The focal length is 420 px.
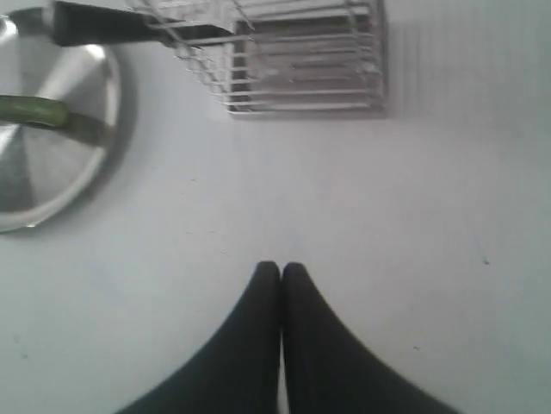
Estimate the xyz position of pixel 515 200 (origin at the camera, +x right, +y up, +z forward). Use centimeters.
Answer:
(20.0, -1.1, 35.6)

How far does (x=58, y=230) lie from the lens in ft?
1.44

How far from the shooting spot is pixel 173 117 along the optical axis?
0.45 m

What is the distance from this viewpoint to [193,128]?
44.1 cm

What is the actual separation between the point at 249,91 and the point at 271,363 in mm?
389

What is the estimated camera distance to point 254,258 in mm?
390

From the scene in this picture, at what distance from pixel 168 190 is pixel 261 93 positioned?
136mm

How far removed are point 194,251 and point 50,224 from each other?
0.534 ft

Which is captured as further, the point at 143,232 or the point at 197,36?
the point at 143,232

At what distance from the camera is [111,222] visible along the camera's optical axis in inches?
16.84

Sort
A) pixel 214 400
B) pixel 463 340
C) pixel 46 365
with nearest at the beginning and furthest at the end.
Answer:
pixel 214 400, pixel 463 340, pixel 46 365

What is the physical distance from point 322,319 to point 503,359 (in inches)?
12.01

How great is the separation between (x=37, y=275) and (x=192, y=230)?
16.7cm

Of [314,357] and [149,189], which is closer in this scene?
[314,357]

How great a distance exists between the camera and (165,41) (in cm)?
32.1

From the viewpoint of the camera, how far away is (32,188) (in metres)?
0.46

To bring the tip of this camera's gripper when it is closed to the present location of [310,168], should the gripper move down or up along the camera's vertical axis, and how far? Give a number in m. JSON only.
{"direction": "up", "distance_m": 0.051}

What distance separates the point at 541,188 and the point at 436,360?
0.17 metres

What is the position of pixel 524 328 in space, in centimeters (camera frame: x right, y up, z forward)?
(19.1, -10.8, 32.8)

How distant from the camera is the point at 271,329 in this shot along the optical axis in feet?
0.28

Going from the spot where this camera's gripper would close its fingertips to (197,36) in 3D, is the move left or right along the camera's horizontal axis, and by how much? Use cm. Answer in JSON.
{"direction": "left", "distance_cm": 6.3}

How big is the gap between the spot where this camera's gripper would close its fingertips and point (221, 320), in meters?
0.27

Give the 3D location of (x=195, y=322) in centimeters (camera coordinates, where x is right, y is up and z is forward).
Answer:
(-7.0, -12.0, 38.0)

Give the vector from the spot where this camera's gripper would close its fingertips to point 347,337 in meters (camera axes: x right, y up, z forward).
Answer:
(0.012, 0.005, -0.040)

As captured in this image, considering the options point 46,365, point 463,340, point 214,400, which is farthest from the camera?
point 46,365

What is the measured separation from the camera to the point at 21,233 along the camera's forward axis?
44.7 cm

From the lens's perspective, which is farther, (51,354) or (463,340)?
(51,354)
